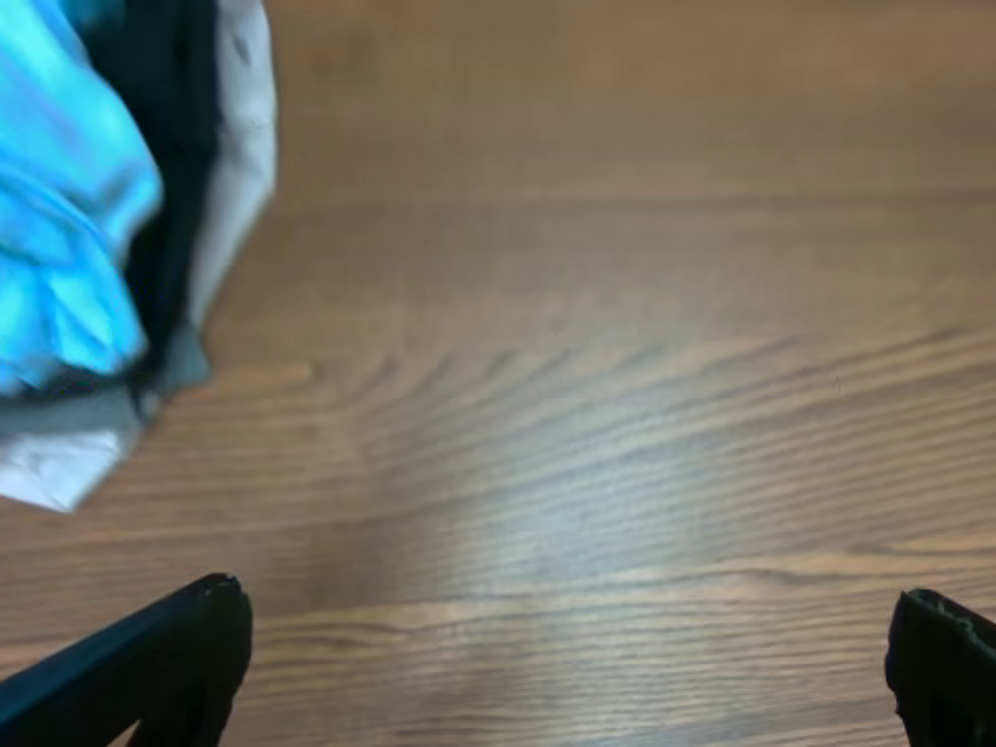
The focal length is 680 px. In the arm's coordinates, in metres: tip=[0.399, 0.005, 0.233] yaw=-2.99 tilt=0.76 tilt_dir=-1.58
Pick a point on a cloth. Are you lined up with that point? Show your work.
Cloth: pixel (34, 179)
Spot straight below the gripper: (494, 589)
Gap right in the image ≈ -0.153 m
Gap up in the image ≈ 0.123 m
Image right, in the arm's axes = (cos(yaw), sin(yaw)) = (cos(-2.99), sin(-2.99)) = (-0.989, -0.151)
Image up, in the arm's axes = (-sin(yaw), cos(yaw)) = (0.151, -0.989)
Move = gap right × image right + gap up × image up = -0.153 × (-0.989, -0.151) + 0.123 × (0.151, -0.989) = (0.170, -0.099) m
Goal = tip + move = (0.399, 0.005) + (0.170, -0.099) = (0.569, -0.094) m
Length of the move = √(0.170² + (-0.099)²) = 0.197 m
Lined up (within 0.02 m)? 0.197 ≥ 0.02, so no
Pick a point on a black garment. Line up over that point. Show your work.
Black garment: pixel (152, 50)
Spot straight below the gripper: (494, 589)
Gap right in the image ≈ -0.150 m
Gap up in the image ≈ 0.208 m
Image right, in the arm's axes = (cos(yaw), sin(yaw)) = (cos(-2.99), sin(-2.99)) = (-0.989, -0.151)
Image up, in the arm's axes = (-sin(yaw), cos(yaw)) = (0.151, -0.989)
Move = gap right × image right + gap up × image up = -0.150 × (-0.989, -0.151) + 0.208 × (0.151, -0.989) = (0.180, -0.183) m
Goal = tip + move = (0.399, 0.005) + (0.180, -0.183) = (0.579, -0.178) m
Length of the move = √(0.180² + (-0.183)²) = 0.257 m
Lined up before the move (within 0.02 m)? 0.257 ≥ 0.02, so no
